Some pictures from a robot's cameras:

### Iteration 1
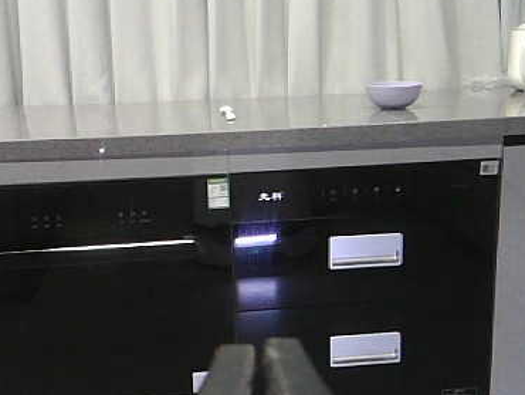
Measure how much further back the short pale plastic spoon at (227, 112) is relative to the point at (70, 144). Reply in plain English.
Approximately 0.25 m.

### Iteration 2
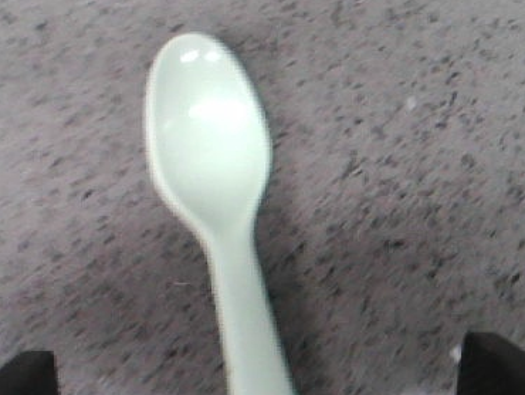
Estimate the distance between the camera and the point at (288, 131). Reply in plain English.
Depth: 0.20 m.

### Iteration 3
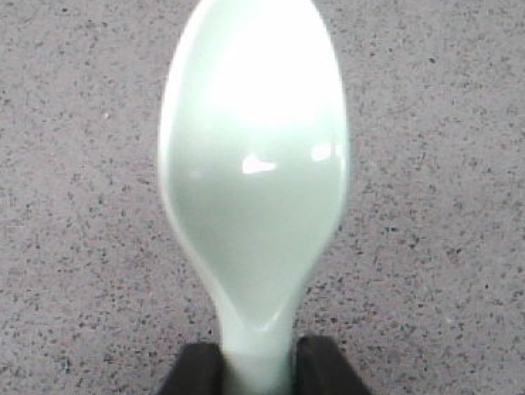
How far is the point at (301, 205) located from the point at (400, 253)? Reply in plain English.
0.24 m or so.
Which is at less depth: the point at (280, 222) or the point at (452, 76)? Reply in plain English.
The point at (280, 222), it seems.
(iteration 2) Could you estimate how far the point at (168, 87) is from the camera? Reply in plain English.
The point at (168, 87) sits about 0.19 m away.
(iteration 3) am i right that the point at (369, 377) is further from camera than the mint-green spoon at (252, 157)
yes
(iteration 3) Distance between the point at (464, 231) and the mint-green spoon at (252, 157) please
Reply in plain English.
Estimated: 0.26 m.
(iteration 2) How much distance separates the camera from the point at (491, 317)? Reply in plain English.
Looks like 0.20 m.
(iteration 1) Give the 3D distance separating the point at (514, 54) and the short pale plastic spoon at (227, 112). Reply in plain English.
Somewhere around 0.81 m.
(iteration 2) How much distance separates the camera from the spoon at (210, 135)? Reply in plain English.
I'd estimate 0.19 m.
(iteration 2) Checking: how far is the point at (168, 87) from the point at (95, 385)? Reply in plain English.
Roughly 0.08 m.
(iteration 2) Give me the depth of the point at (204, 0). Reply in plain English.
Roughly 0.21 m.
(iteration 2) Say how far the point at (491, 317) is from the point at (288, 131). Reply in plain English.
That's roughly 0.08 m.
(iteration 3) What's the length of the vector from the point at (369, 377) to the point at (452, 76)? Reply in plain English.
Straight line: 0.17 m.
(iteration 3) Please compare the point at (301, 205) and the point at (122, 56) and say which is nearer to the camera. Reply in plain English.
The point at (301, 205) is nearer.
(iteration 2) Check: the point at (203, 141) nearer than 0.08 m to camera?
no
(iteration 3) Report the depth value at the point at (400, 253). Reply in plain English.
The point at (400, 253) sits about 0.35 m away.
